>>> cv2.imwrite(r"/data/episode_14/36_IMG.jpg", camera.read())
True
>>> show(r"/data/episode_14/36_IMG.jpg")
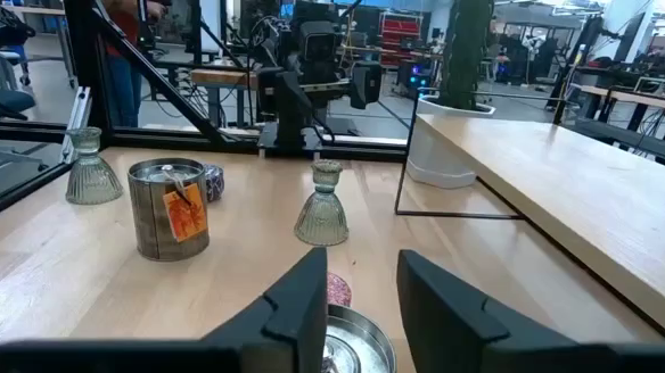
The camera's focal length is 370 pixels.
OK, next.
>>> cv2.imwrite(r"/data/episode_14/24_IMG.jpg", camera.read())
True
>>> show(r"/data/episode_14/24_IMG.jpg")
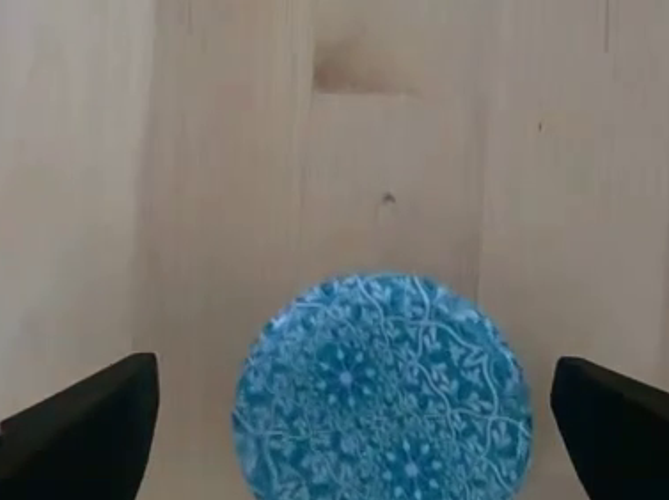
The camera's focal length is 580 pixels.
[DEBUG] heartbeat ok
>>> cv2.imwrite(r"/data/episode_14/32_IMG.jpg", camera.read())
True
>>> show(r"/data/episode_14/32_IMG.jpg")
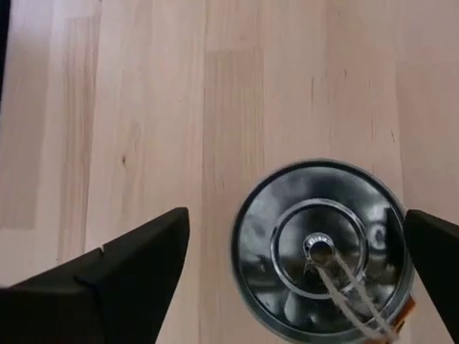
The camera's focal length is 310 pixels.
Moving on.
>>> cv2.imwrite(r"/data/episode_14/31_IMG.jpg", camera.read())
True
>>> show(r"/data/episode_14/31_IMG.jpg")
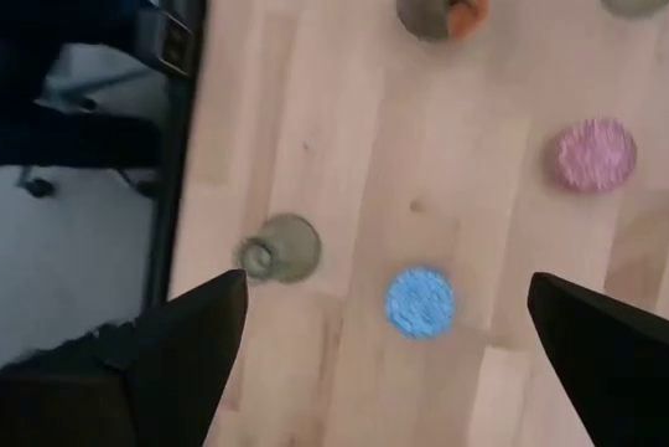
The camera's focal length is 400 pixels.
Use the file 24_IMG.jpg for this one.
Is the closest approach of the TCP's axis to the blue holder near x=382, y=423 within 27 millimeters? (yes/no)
yes

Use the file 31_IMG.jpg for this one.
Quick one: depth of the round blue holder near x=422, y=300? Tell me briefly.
Around 353 millimeters.

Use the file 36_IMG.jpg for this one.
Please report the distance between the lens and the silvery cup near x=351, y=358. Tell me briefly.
Roughly 187 millimeters.

